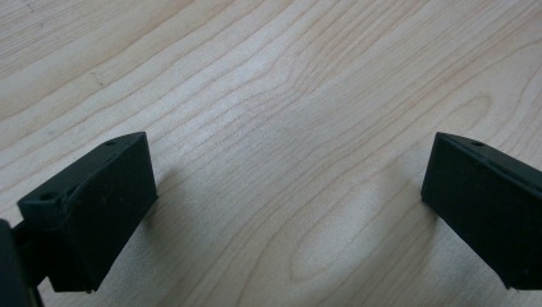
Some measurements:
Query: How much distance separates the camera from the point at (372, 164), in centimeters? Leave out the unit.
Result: 10.6
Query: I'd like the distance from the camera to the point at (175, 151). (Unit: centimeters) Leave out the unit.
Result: 10.7
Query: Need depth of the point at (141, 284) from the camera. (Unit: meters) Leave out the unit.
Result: 0.090
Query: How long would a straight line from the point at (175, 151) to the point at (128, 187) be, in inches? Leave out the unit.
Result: 1.4
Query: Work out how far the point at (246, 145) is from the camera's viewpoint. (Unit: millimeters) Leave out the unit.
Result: 108
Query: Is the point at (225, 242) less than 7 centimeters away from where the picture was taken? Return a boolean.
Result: false
